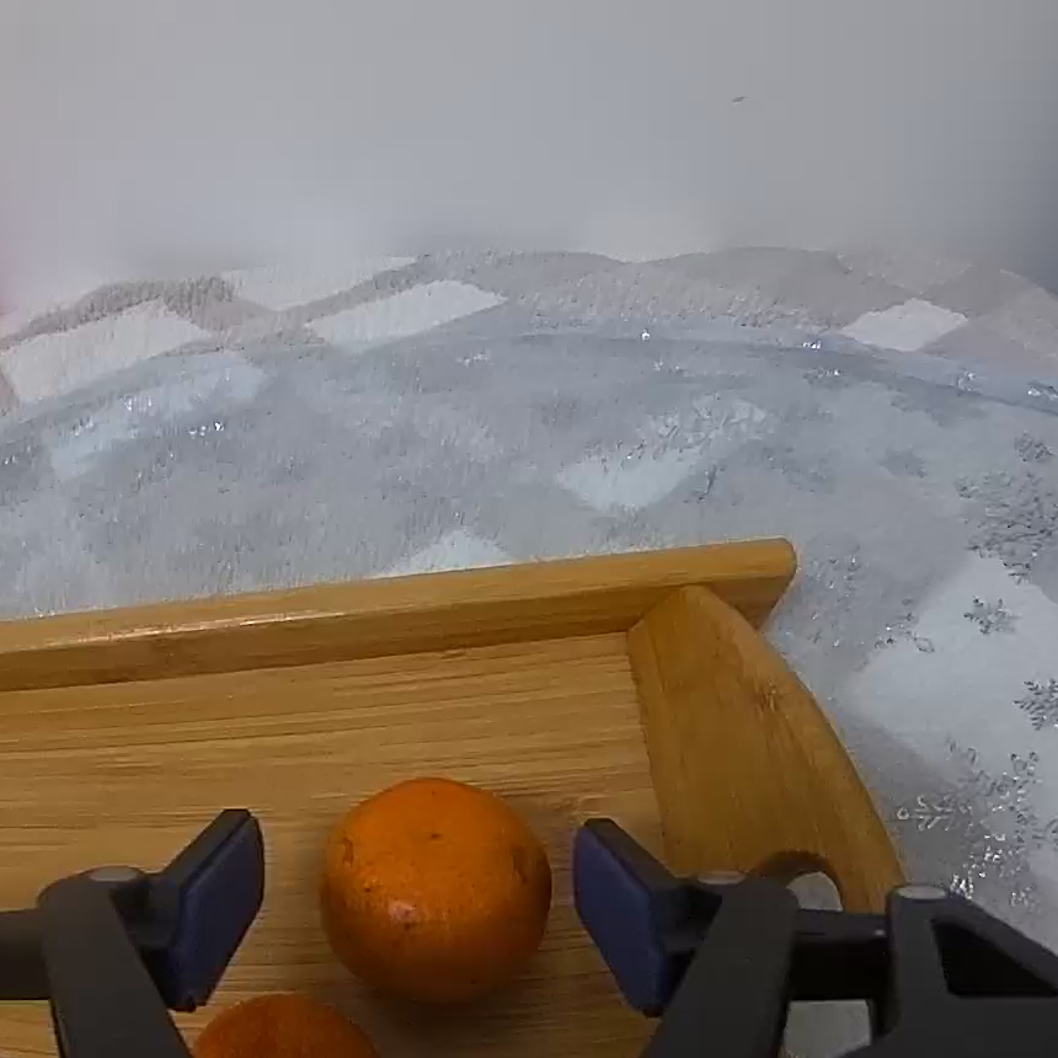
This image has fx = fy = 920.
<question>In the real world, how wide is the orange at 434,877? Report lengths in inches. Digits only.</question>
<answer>1.6</answer>
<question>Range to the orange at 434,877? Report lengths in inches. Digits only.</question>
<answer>5.9</answer>
